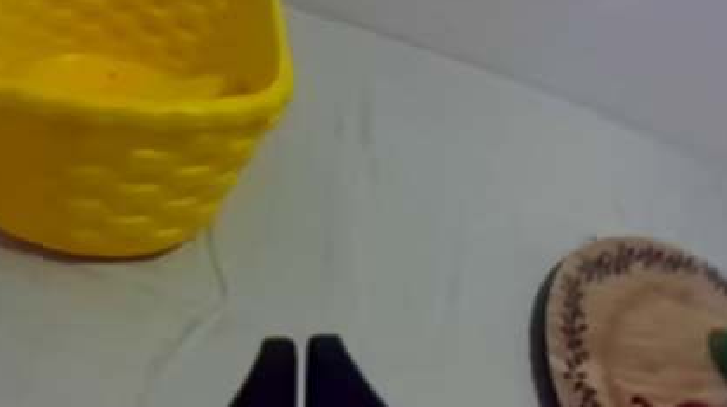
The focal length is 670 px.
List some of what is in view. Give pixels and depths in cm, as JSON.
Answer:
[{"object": "basket", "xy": [111, 177], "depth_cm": 30.2}, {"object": "smooth yellow banana", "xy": [113, 78], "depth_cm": 46.9}]

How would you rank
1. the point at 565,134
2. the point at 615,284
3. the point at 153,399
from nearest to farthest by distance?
the point at 153,399, the point at 615,284, the point at 565,134

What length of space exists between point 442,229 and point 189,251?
187 millimetres

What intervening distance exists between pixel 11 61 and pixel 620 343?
0.472 metres

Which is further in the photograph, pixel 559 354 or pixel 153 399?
pixel 559 354

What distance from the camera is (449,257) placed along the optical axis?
18.20 inches

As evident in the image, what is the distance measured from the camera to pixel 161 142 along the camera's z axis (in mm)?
296

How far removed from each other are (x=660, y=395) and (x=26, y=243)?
42.1 cm

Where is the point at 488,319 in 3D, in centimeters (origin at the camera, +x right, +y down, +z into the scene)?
(8.2, 7.4, 42.6)

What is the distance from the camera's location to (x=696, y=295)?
1.709 ft

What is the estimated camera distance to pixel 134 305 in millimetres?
343

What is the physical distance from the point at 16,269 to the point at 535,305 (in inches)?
13.20

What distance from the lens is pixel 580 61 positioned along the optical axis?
0.710 metres

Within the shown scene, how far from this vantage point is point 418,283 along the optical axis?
432 mm

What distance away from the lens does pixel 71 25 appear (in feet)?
1.481

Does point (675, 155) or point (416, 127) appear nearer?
point (416, 127)

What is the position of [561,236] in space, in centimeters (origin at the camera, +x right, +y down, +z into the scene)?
(16.1, 2.5, 52.8)

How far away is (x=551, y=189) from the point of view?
57.9 cm
